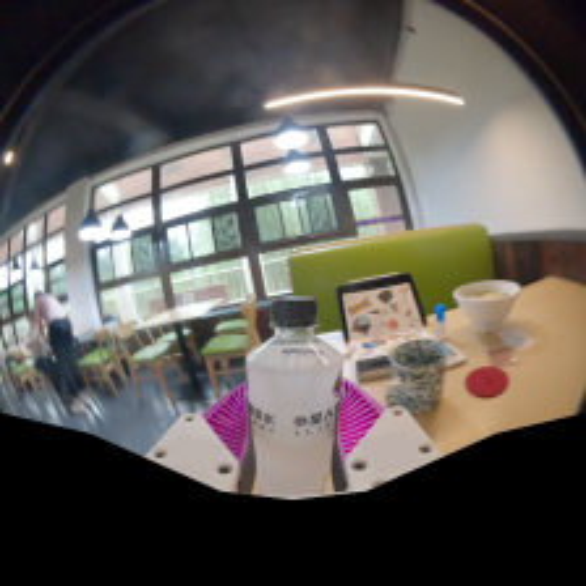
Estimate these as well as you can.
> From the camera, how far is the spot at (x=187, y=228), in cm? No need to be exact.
280 centimetres
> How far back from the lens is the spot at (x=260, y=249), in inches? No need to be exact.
117 inches
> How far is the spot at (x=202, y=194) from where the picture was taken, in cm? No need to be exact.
280 centimetres
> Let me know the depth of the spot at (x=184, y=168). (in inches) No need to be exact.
107 inches
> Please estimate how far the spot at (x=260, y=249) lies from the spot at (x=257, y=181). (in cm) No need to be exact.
98 centimetres
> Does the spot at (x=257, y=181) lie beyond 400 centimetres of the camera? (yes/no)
no
